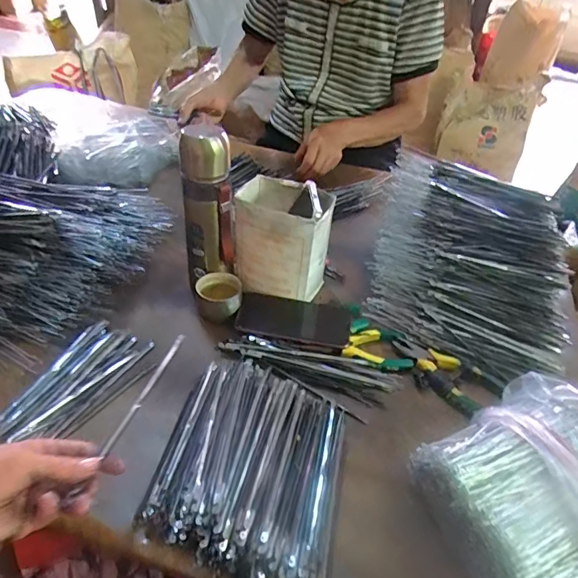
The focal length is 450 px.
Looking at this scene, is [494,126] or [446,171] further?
[494,126]

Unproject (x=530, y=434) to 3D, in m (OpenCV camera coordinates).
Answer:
(0.237, 0.142, 0.444)

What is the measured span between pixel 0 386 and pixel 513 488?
1.804ft

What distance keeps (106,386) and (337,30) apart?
91.6cm

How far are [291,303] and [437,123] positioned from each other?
1.763 metres

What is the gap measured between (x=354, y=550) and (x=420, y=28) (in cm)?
100.5

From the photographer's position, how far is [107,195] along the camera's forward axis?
2.253 feet

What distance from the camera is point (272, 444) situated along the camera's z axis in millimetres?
468

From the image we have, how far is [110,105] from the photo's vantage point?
1191mm

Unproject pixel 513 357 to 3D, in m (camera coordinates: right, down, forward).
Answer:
(0.304, 0.092, 0.612)

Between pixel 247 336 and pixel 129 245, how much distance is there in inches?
8.93

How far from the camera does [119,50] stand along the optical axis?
1.517 m

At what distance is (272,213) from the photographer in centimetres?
57.8

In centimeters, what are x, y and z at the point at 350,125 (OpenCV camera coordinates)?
(13.3, -35.6, 98.3)

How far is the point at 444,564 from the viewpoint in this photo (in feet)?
1.370

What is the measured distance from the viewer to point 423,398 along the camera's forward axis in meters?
0.568

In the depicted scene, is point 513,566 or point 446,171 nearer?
point 513,566

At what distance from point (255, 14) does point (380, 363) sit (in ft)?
2.965

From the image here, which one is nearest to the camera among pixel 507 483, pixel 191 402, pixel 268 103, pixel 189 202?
pixel 507 483

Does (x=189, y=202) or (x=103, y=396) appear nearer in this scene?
(x=103, y=396)

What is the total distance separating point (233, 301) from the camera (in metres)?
0.615

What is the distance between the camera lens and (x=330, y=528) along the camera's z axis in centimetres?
43.2

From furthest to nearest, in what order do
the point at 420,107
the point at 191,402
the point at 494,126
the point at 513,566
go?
the point at 494,126 → the point at 420,107 → the point at 191,402 → the point at 513,566
